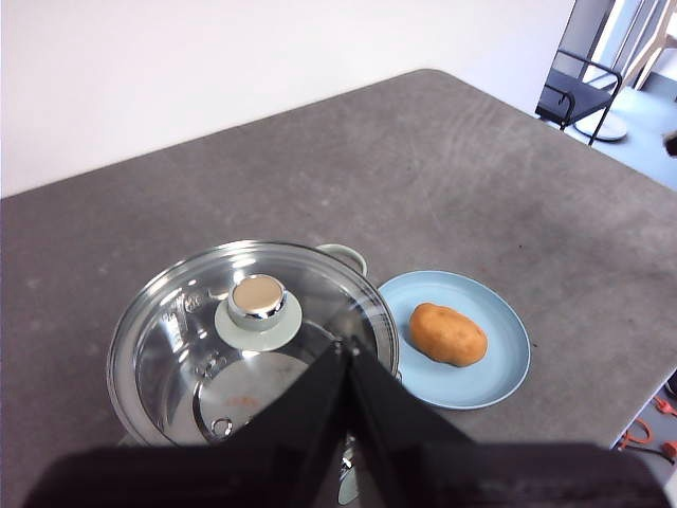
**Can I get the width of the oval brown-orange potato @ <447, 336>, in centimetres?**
6 centimetres.

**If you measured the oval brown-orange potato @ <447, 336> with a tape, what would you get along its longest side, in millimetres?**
92 millimetres.

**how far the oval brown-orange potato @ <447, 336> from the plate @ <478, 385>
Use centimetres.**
7 centimetres.

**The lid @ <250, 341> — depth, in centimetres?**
38 centimetres.

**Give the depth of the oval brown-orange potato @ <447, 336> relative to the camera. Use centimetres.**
54 centimetres.

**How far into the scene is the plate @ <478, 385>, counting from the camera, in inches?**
22 inches.

